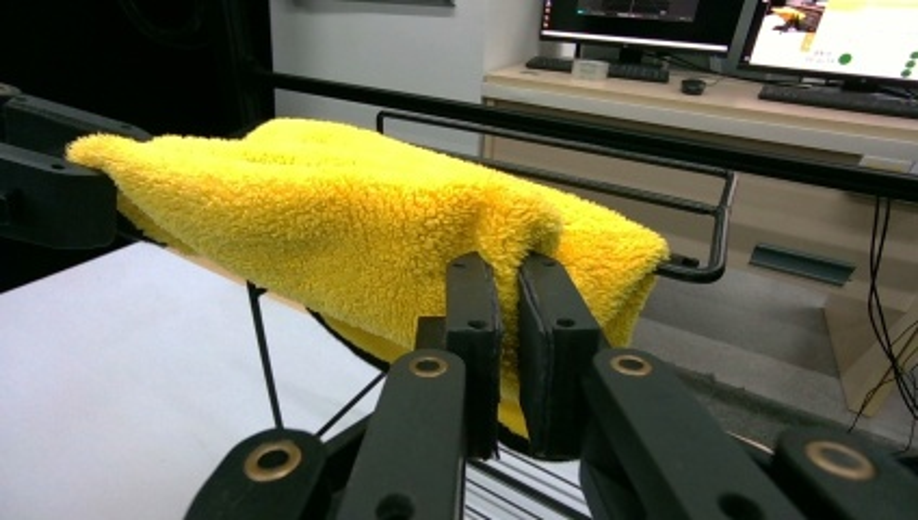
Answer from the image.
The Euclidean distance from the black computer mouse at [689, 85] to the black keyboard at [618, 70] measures twenty-seven centimetres.
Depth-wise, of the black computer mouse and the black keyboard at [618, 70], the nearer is the black computer mouse.
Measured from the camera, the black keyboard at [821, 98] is one hundred sixteen centimetres away.
